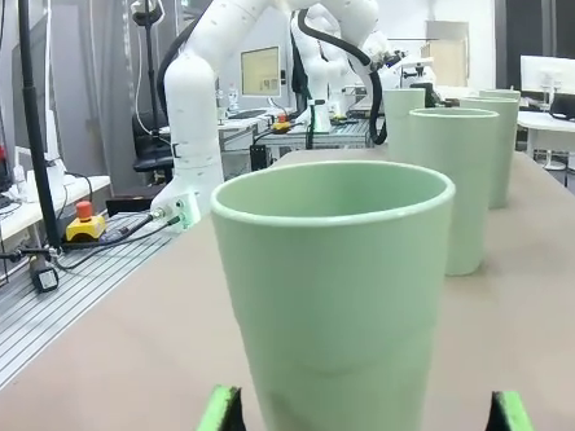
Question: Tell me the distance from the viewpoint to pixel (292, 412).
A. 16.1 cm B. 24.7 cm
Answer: A

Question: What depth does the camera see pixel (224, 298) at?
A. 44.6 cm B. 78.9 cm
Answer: A

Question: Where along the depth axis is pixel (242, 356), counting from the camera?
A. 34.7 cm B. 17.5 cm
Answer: A

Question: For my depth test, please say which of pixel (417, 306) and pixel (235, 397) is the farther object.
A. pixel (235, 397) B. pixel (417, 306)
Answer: B

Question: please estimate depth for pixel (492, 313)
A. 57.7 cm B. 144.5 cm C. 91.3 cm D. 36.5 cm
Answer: D

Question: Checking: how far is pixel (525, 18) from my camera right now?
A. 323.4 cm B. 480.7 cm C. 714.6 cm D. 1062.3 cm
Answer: B

